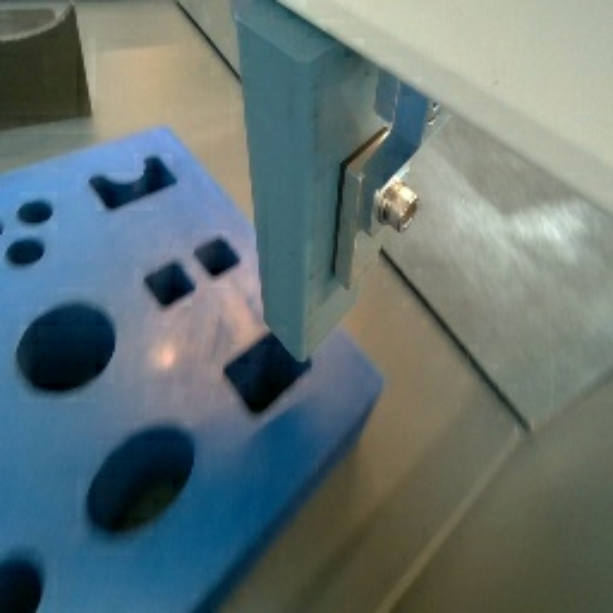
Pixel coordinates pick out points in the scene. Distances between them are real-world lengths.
* **Distance (point column 293, row 164, point column 17, row 314):** 0.163 meters
* **Euclidean point column 549, row 499–point column 142, row 499:** 0.206 meters
* **point column 393, row 477 rearward offset from point column 17, row 314:** 0.049 meters
* **point column 353, row 353 depth from viewpoint:** 0.214 meters
* **viewer distance to point column 293, row 164:** 0.107 meters
* **point column 549, row 499 camera range:** 0.183 meters
* **line length point column 128, row 226 to point column 393, row 477:** 0.203 meters
